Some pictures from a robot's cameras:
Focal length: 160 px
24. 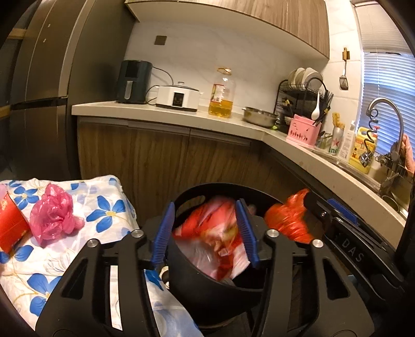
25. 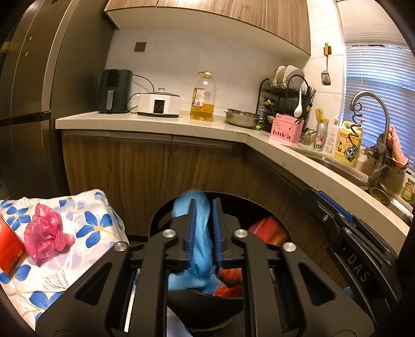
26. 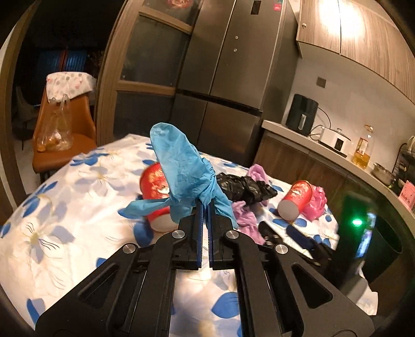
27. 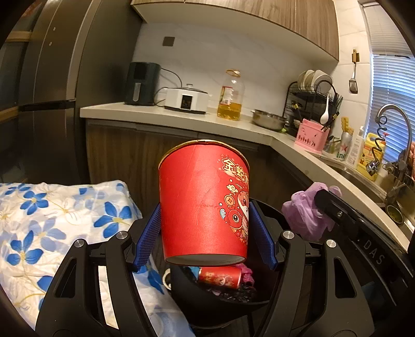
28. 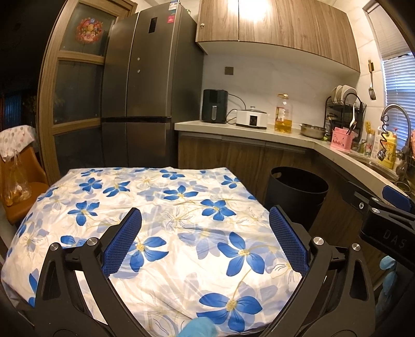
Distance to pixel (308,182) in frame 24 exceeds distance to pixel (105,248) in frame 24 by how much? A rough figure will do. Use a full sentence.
The depth gap between pixel (105,248) in frame 24 and the farther pixel (308,182) in frame 24 is 339 mm.

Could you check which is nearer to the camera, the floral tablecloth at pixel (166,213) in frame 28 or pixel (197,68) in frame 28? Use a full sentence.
For the floral tablecloth at pixel (166,213) in frame 28 versus pixel (197,68) in frame 28, closer to the camera is the floral tablecloth at pixel (166,213) in frame 28.

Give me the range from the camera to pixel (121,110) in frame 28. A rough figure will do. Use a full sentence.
Looking through the camera, pixel (121,110) in frame 28 is about 1046 mm away.

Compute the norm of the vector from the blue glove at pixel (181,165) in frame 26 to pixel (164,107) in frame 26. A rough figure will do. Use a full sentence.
A straight line from the blue glove at pixel (181,165) in frame 26 to pixel (164,107) in frame 26 would be 1246 mm long.

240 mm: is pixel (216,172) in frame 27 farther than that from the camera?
no

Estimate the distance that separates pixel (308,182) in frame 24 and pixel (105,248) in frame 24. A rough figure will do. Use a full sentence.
The distance of pixel (308,182) in frame 24 from pixel (105,248) in frame 24 is about 500 mm.

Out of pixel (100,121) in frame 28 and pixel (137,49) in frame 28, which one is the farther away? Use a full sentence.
Looking at pixel (100,121) in frame 28 and pixel (137,49) in frame 28, the one further back is pixel (100,121) in frame 28.

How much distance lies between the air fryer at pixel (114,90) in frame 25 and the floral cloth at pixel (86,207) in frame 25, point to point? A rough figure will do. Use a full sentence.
The estimated distance from the floral cloth at pixel (86,207) in frame 25 to the air fryer at pixel (114,90) in frame 25 is 807 mm.

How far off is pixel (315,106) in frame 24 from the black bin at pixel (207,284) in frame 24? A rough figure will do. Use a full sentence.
The distance of the black bin at pixel (207,284) in frame 24 from pixel (315,106) in frame 24 is about 1228 mm.

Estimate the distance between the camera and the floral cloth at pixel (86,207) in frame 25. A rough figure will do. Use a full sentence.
From where the picture was taken, the floral cloth at pixel (86,207) in frame 25 is about 288 mm away.

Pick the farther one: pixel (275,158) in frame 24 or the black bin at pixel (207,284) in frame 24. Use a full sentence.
From the camera's viewpoint, the farther of pixel (275,158) in frame 24 and the black bin at pixel (207,284) in frame 24 is pixel (275,158) in frame 24.

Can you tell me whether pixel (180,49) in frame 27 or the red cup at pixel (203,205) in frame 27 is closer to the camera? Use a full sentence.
Of pixel (180,49) in frame 27 and the red cup at pixel (203,205) in frame 27, the lower depth value goes to the red cup at pixel (203,205) in frame 27.

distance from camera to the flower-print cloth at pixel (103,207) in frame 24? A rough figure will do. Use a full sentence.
The z-distance from the camera to the flower-print cloth at pixel (103,207) in frame 24 is 271 mm.

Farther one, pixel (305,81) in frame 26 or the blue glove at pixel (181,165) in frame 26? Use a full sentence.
Of the two, pixel (305,81) in frame 26 and the blue glove at pixel (181,165) in frame 26, the farther is pixel (305,81) in frame 26.

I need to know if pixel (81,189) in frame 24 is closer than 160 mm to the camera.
no

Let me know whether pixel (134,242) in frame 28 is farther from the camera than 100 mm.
yes

